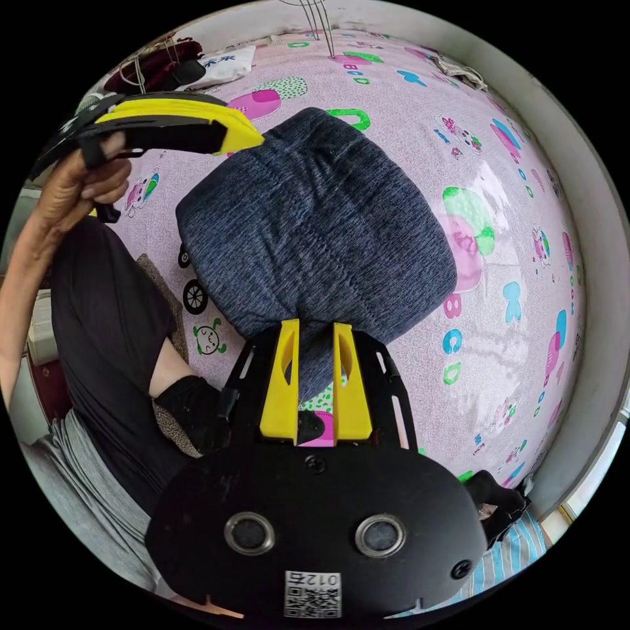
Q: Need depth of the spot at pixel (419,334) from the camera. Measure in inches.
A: ~13.7 in
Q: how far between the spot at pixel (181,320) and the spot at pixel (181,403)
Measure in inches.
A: ~7.1 in
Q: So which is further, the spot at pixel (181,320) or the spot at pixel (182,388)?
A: the spot at pixel (181,320)
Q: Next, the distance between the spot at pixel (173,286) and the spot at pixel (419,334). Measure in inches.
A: ~22.0 in
